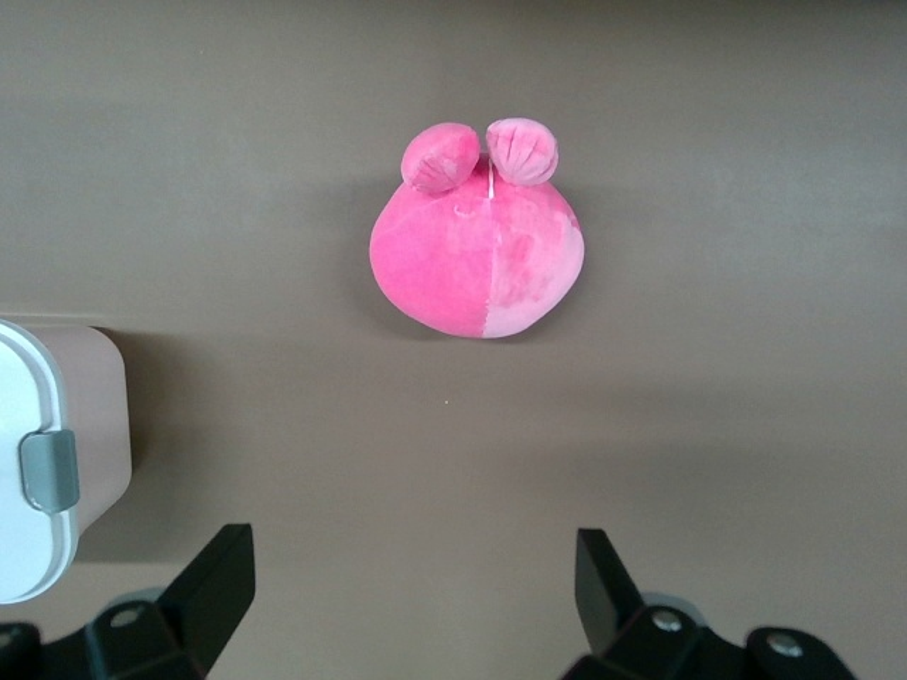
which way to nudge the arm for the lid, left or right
Left

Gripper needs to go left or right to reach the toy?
Right

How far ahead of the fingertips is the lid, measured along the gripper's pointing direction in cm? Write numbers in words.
Twenty-five centimetres

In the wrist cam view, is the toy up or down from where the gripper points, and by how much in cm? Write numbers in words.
Up eleven centimetres

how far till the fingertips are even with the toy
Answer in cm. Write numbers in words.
Twenty-seven centimetres

